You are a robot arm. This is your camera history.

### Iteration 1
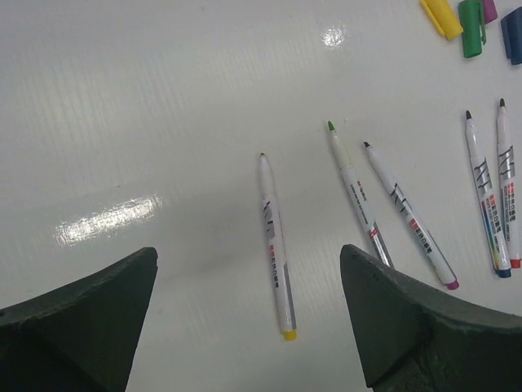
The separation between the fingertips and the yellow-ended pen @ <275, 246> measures 7.4 cm.

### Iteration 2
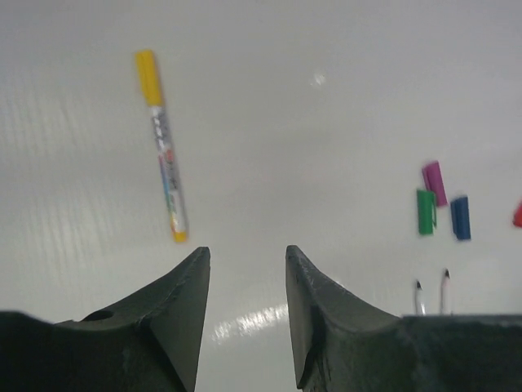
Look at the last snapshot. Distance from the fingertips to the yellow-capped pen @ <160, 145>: 12.6 cm.
